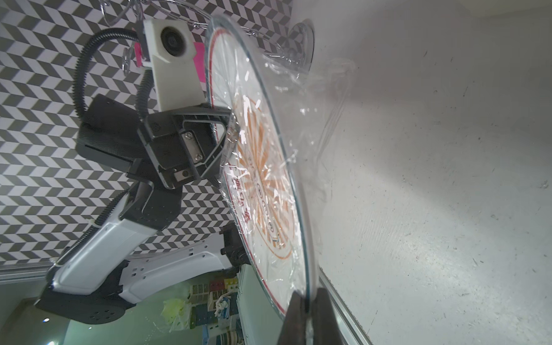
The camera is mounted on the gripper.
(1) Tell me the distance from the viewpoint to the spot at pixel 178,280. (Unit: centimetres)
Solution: approximately 41.0 centimetres
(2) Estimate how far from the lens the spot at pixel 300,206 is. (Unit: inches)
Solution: approximately 2.8 inches
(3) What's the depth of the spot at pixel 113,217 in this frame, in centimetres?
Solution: approximately 31.6 centimetres
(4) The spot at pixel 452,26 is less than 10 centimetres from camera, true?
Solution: no
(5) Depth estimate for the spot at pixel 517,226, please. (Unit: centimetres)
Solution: approximately 14.5 centimetres
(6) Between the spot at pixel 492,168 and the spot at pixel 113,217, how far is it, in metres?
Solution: approximately 0.448 metres
